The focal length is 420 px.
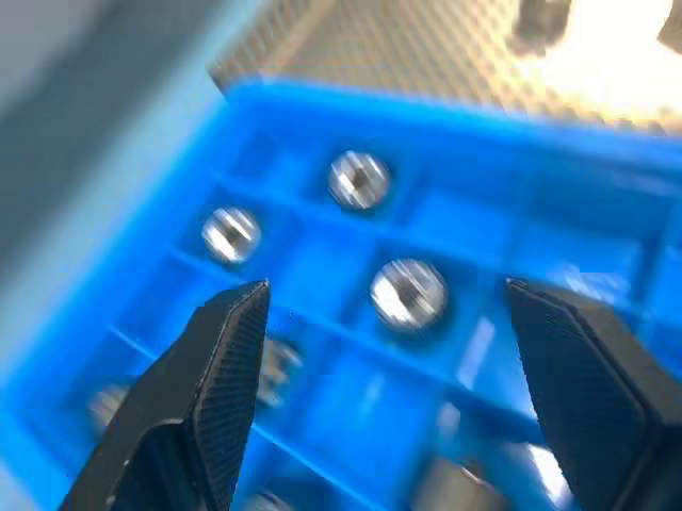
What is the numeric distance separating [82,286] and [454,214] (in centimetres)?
20.2

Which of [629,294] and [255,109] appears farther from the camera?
[255,109]

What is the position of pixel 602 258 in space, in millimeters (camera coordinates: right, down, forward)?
(114, 0, 180)

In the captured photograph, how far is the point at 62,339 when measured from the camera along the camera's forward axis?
0.705 ft

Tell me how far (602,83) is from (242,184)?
0.224 meters

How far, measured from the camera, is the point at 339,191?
0.228 metres

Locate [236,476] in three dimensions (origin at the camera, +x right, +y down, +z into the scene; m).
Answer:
(-0.019, 0.041, 0.078)

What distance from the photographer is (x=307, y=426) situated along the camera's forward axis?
7.05 inches

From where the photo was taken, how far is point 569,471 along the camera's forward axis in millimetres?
75

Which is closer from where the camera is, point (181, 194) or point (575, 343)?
point (575, 343)

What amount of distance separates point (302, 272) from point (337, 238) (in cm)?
2.6

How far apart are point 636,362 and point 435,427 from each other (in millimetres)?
110

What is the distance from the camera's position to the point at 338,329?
181 mm

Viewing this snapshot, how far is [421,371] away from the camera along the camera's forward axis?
0.165 metres

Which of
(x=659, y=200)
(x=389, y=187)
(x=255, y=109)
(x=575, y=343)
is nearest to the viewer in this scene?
(x=575, y=343)

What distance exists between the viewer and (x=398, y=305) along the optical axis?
187 millimetres

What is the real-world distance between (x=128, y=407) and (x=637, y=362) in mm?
79

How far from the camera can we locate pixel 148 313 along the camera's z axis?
0.232 m

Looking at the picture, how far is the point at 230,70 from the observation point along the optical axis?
13.45 inches

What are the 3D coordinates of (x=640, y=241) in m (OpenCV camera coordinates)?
(0.128, -0.007, 0.176)

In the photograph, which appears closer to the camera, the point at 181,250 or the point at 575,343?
the point at 575,343

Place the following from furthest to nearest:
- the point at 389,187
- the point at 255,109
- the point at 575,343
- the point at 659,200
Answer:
the point at 255,109, the point at 389,187, the point at 659,200, the point at 575,343

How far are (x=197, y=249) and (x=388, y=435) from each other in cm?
15.0
